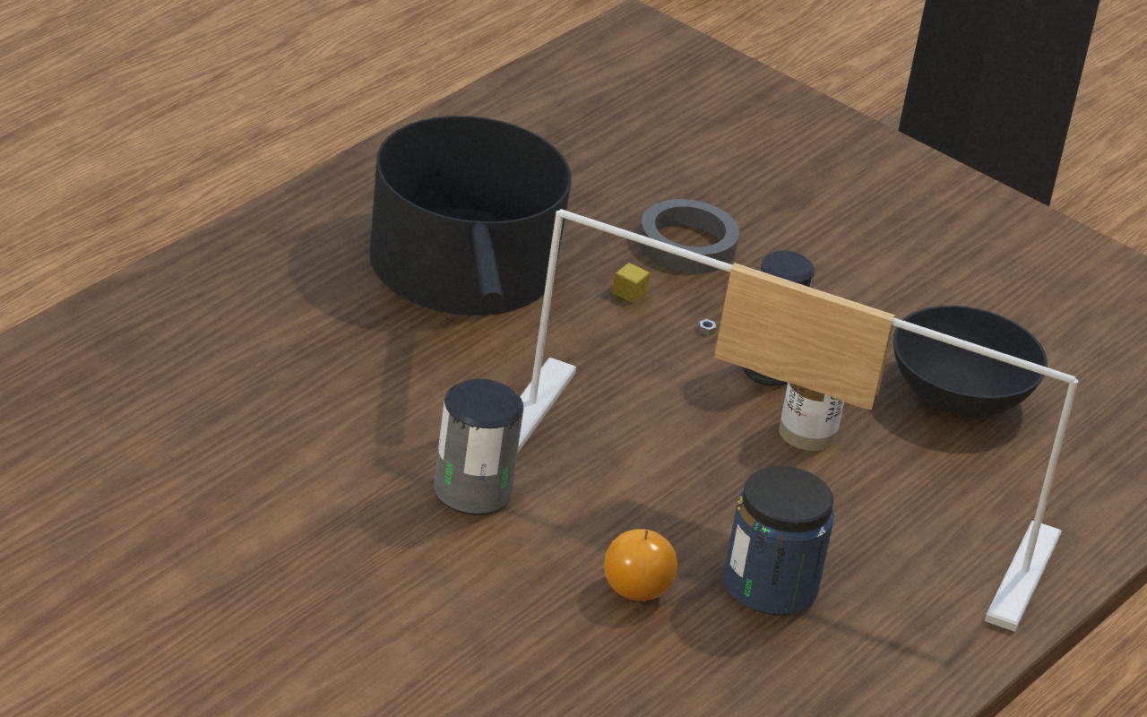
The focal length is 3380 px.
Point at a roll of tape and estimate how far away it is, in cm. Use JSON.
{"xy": [693, 218], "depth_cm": 360.7}
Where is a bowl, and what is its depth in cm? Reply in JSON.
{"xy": [964, 370], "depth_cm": 344.8}
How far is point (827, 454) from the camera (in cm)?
331.1
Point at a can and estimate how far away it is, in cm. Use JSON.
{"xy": [478, 446], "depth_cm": 311.5}
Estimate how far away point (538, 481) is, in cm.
322.0
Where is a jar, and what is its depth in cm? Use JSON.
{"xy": [779, 540], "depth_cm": 304.5}
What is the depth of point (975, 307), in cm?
355.3
